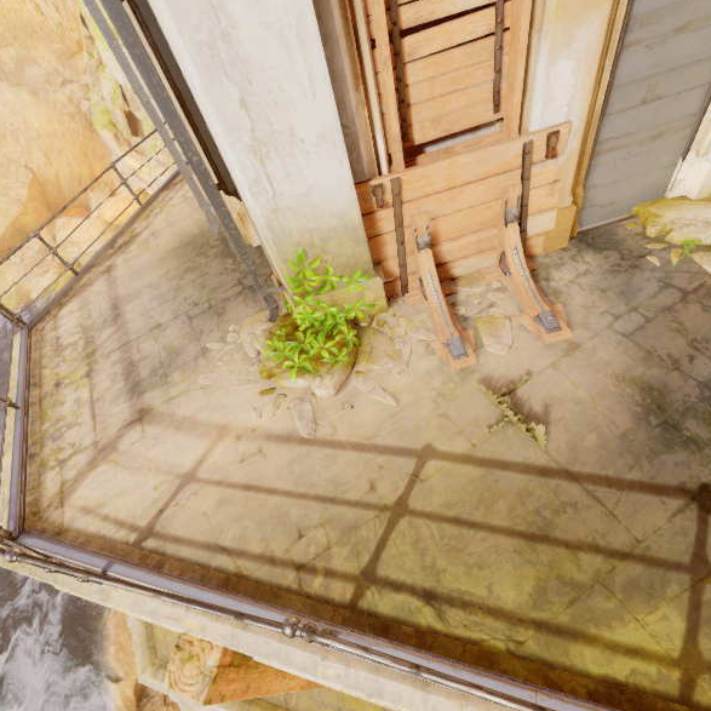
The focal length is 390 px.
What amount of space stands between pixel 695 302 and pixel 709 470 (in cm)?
194

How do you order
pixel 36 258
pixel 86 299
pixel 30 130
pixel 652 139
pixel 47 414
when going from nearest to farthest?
1. pixel 652 139
2. pixel 47 414
3. pixel 86 299
4. pixel 30 130
5. pixel 36 258

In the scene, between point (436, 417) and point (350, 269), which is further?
point (350, 269)

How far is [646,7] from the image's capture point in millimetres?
3414

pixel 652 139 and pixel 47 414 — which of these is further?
pixel 47 414

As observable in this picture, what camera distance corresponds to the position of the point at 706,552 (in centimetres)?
282

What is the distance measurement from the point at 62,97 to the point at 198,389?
974 inches

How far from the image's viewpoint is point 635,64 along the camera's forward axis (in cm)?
375

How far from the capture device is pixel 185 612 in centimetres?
327

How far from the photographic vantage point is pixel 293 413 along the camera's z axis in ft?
14.2

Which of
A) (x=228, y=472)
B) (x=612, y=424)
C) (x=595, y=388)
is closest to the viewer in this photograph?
(x=612, y=424)

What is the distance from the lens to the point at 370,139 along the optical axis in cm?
373

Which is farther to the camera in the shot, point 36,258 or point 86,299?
point 36,258

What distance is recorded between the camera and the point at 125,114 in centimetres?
1941

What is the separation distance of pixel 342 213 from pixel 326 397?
6.36 feet

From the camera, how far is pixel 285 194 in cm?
363

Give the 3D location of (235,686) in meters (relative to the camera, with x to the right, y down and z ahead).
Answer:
(-1.14, 3.14, 3.70)

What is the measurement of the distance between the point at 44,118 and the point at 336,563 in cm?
2795

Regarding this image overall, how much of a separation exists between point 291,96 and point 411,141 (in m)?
1.37

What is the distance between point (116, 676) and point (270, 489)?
10.9 meters

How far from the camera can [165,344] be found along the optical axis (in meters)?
5.54

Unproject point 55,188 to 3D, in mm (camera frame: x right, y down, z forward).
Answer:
(-17858, -9949, 22943)

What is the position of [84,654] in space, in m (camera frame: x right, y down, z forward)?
(-7.84, 8.63, 11.22)
